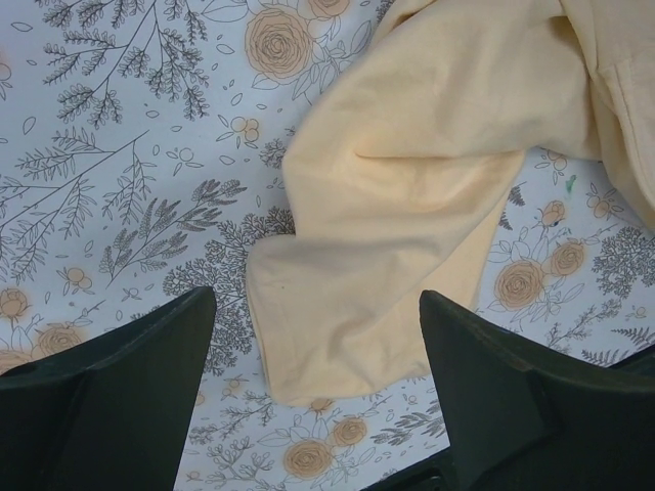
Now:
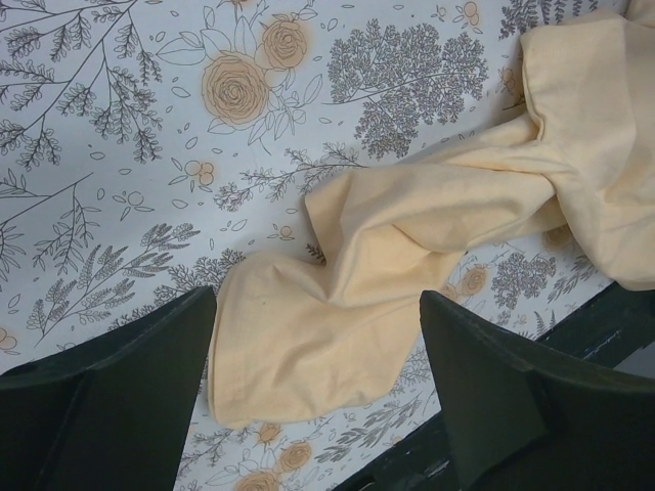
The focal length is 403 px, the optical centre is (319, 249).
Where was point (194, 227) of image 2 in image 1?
[241, 184]
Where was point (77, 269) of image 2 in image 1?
[137, 220]
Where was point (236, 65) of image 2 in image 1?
[279, 18]
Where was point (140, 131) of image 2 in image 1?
[189, 89]
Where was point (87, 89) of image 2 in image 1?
[142, 52]
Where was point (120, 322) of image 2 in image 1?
[175, 274]
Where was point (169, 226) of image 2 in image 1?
[217, 182]
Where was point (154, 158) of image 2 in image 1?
[202, 115]
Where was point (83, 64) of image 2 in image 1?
[138, 29]
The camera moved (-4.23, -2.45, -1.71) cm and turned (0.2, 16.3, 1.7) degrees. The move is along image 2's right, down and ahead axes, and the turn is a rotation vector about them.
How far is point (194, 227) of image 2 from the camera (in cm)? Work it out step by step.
Match in image 1: (241, 184)
Lens distortion: small
Corrected for the turn = (241, 184) rotated by (-0.2, -16.3, -1.7) degrees = (109, 183)
Disparity in x = 109 - 194 = -85 px
Pixels from centre = 109 - 319 = -210 px
Depth = (focal length × move right - pixels from centre × move ahead) / disparity = (403 × (-4.23) - (-210) × (-1.71)) / (-85) = (-1704.69 - 359.1) / (-85) = -2063.79 / (-85) = 24.3 cm
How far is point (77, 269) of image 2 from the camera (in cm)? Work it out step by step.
Match in image 1: (137, 220)
Lens distortion: small
Corrected for the turn = (137, 220) rotated by (-0.2, -16.3, -1.7) degrees = (-27, 224)
Disparity in x = -27 - 77 = -104 px
Pixels from centre = -27 - 319 = -346 px
Depth = (focal length × move right - pixels from centre × move ahead) / disparity = (403 × (-4.23) - (-346) × (-1.71)) / (-104) = (-1704.69 - 591.66) / (-104) = -2296.35 / (-104) = 22.1 cm
